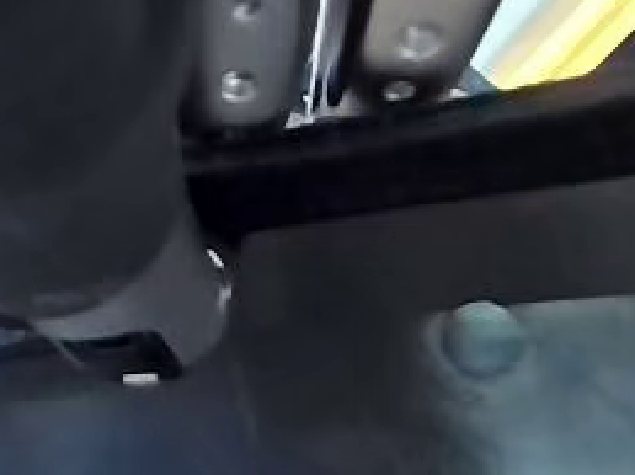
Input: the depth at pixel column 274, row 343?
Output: 126 millimetres
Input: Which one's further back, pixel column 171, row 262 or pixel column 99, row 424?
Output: Pixel column 99, row 424
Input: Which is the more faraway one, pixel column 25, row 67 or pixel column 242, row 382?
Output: Pixel column 242, row 382
